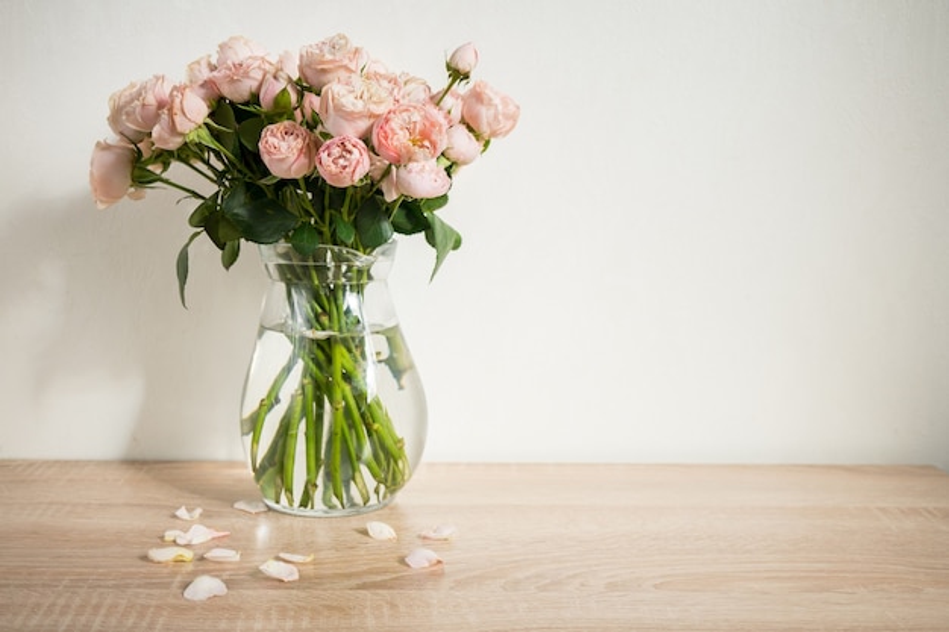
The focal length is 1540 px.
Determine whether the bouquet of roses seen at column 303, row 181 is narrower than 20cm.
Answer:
no
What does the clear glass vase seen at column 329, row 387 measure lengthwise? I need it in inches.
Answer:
8.2in
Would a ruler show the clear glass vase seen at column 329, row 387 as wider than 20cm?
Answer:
no
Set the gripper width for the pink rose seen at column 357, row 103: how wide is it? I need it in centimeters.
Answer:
5.9cm
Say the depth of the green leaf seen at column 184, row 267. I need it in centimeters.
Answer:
120.1cm
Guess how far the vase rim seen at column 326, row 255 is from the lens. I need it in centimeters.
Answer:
117.6cm
